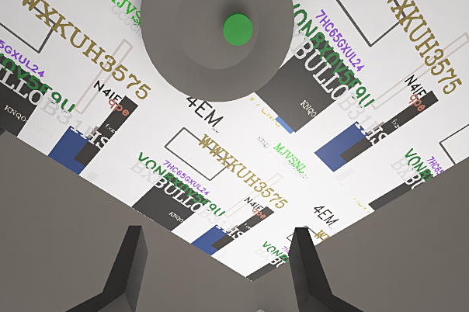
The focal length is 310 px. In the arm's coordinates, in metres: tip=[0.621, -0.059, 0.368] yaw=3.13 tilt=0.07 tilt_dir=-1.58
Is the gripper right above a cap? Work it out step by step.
Cap: at (237, 29)
Where the gripper would land: (220, 38)
Offset right in the image ≈ 0.019 m
Offset up in the image ≈ 0.013 m
Image right, in the arm's axes = (cos(yaw), sin(yaw)) = (cos(3.13), sin(3.13)) = (-1.000, 0.012)
Image up, in the arm's axes = (-sin(yaw), cos(yaw)) = (-0.012, -1.000)
Move = offset right × image right + offset up × image up = 0.019 × (-1.000, 0.012) + 0.013 × (-0.012, -1.000) = (-0.019, -0.013) m
Target = tip + move = (0.621, -0.059) + (-0.019, -0.013) = (0.602, -0.072) m
Distance to move = √((-0.019)² + (-0.013)²) = 0.023 m
Lined up (within 0.02 m)? 0.023 ≥ 0.02, so no
